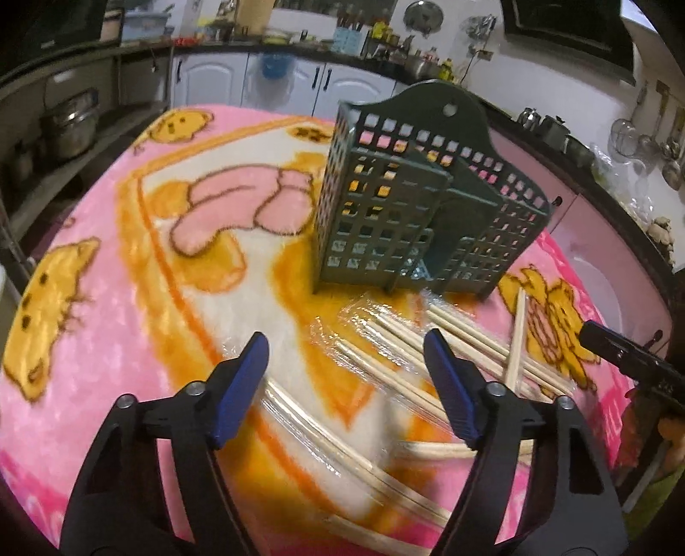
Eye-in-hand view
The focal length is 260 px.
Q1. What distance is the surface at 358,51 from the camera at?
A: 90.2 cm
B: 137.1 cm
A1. B

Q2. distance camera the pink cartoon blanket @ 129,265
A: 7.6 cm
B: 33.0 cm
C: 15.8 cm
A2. C

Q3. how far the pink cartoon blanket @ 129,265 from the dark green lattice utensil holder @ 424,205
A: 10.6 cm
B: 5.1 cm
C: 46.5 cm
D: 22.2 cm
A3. D

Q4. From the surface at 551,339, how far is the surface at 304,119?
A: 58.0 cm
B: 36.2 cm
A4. A

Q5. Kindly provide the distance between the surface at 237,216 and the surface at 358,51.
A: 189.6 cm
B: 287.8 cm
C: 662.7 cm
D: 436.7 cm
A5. A

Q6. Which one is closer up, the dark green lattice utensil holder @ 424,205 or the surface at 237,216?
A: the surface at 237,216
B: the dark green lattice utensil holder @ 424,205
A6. B

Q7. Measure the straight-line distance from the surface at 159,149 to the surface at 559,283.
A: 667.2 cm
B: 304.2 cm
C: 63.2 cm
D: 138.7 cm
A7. C

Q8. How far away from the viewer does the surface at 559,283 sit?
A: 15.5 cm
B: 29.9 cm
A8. B

